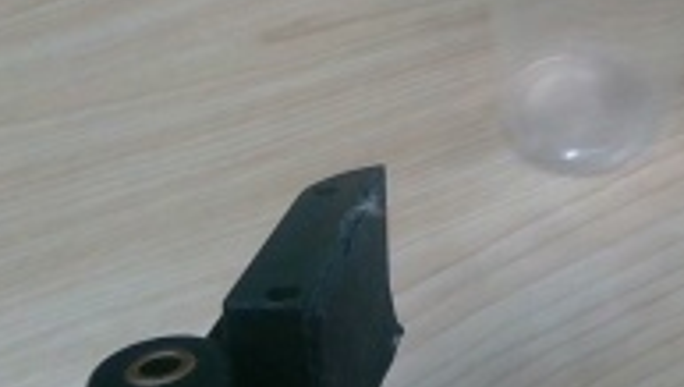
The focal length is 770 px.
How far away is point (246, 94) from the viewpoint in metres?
0.246

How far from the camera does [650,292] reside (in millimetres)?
187

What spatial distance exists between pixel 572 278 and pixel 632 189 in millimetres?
34

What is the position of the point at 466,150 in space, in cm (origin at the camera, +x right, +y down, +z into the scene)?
(3.7, -1.2, 22.2)

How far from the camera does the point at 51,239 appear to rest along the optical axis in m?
0.225

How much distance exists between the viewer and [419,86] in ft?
0.782

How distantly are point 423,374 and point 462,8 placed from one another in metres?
0.129

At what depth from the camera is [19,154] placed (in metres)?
0.244

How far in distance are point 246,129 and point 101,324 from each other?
0.068 metres

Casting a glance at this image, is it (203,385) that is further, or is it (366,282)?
(366,282)

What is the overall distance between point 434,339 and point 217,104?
0.102 meters

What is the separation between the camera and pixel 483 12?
0.253 meters

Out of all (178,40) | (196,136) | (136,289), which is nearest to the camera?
(136,289)

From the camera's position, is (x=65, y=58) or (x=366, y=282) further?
(x=65, y=58)

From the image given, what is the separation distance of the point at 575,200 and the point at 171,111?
12.4 cm

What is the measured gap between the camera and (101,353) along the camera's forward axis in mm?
202

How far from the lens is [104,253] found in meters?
0.220

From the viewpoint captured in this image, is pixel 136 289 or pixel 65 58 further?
pixel 65 58

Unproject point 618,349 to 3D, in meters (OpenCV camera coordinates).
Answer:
(0.068, 0.038, 0.180)

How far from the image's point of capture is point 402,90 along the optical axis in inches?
9.38

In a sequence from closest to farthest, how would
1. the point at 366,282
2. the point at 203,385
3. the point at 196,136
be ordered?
the point at 203,385, the point at 366,282, the point at 196,136

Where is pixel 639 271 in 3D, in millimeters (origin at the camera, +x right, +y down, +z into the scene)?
(78, 20, 191)

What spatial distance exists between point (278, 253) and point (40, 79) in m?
0.198
